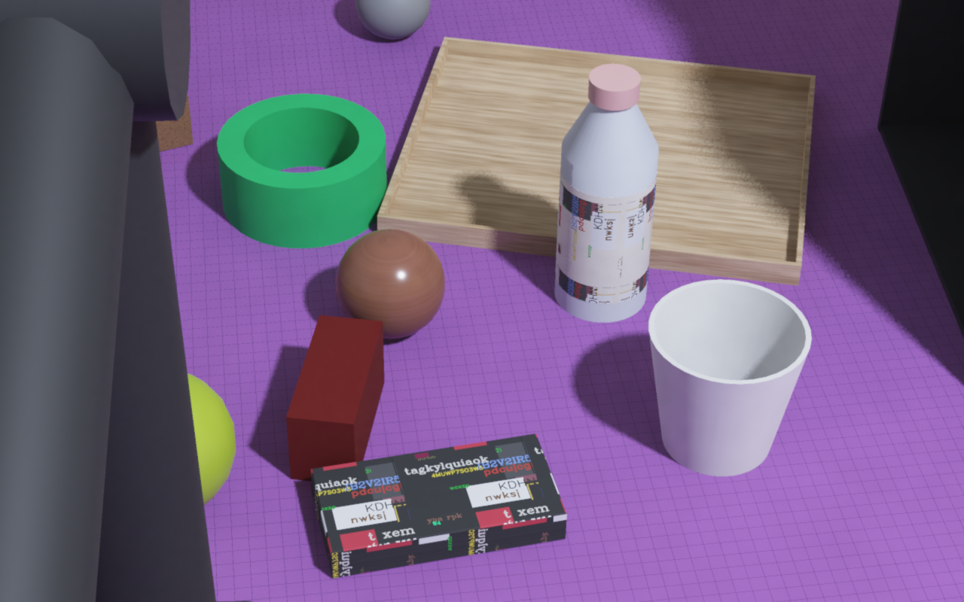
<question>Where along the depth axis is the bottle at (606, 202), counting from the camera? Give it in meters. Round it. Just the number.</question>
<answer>1.1</answer>
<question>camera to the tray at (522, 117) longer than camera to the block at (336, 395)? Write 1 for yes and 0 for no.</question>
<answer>1</answer>
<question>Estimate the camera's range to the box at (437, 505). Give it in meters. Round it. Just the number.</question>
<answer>1.0</answer>
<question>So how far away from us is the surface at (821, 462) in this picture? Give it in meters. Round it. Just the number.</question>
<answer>1.1</answer>
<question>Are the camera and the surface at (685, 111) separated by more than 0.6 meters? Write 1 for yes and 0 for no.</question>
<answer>1</answer>
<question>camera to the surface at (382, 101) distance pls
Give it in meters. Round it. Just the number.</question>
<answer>1.3</answer>
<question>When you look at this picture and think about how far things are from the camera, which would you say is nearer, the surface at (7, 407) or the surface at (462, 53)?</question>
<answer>surface at (7, 407)</answer>
